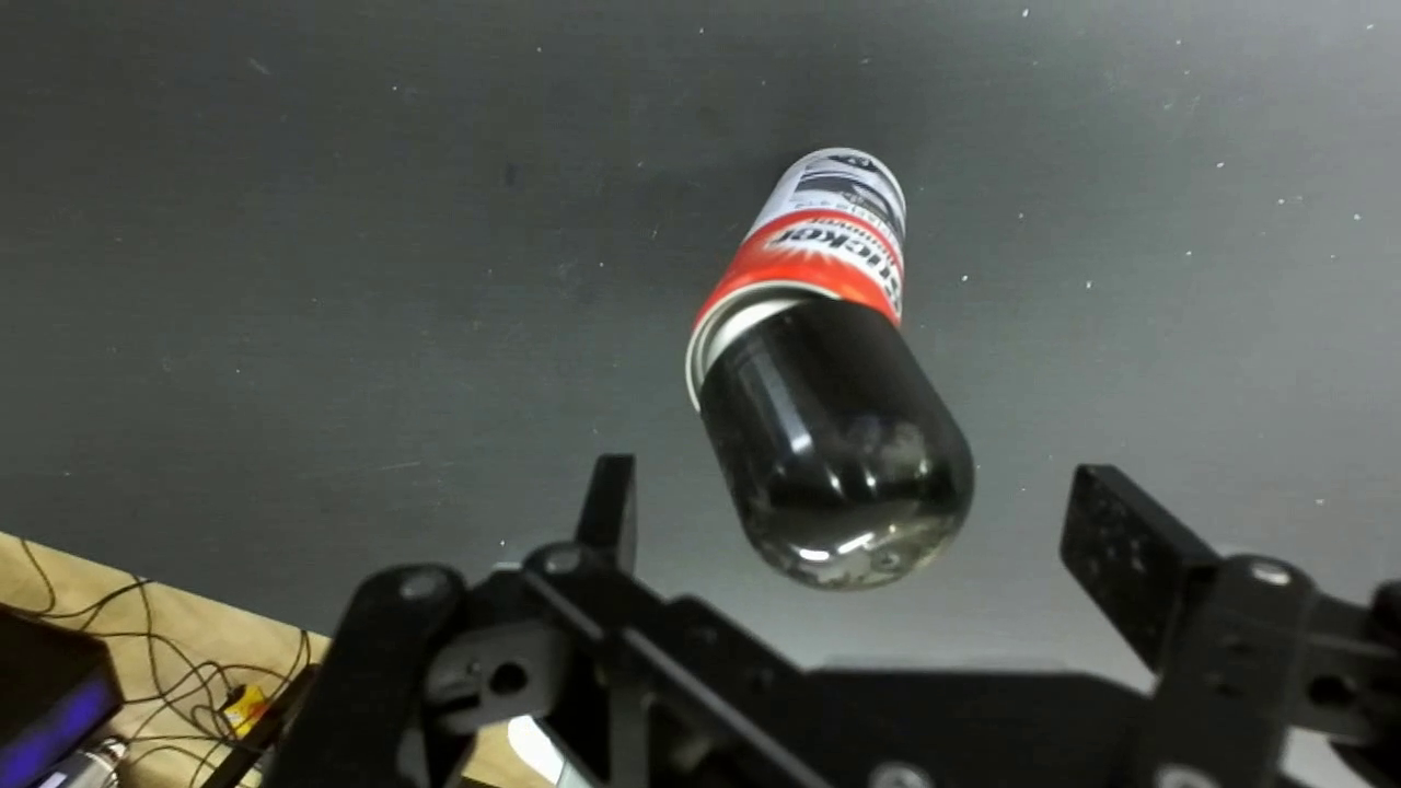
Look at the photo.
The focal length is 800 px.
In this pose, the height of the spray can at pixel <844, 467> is nineteen centimetres.
